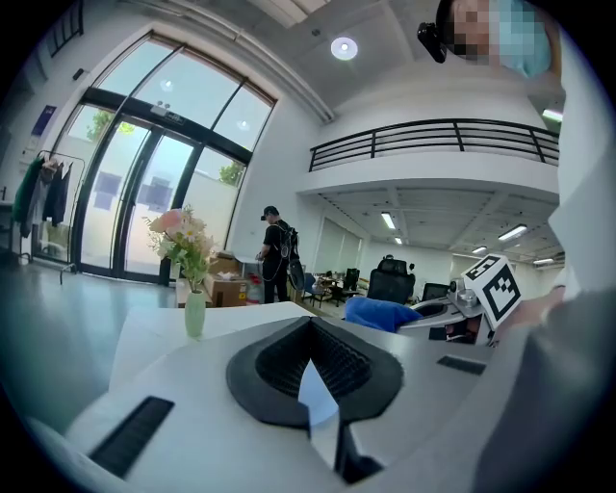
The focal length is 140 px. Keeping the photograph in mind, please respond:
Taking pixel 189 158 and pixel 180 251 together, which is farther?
pixel 189 158

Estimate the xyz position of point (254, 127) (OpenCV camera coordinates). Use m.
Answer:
(-1.165, -2.565, 2.503)

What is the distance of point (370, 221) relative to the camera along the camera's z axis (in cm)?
480.6

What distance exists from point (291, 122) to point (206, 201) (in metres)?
2.650

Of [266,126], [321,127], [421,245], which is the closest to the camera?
[266,126]

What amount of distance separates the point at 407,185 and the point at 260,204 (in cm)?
256.8

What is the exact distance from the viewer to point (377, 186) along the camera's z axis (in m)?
2.230

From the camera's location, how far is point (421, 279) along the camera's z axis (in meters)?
4.625

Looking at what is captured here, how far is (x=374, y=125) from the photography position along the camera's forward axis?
241.5cm

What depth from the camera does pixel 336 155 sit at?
2.939m

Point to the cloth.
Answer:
(381, 314)

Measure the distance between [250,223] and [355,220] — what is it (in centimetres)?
386.1

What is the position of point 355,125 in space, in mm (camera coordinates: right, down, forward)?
(1097, -2835, 2733)

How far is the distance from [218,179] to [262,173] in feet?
2.731

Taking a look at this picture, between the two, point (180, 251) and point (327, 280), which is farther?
point (327, 280)

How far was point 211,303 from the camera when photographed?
1416 millimetres

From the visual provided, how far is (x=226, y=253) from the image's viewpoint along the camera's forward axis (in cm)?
204.4

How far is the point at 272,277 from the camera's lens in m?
1.986
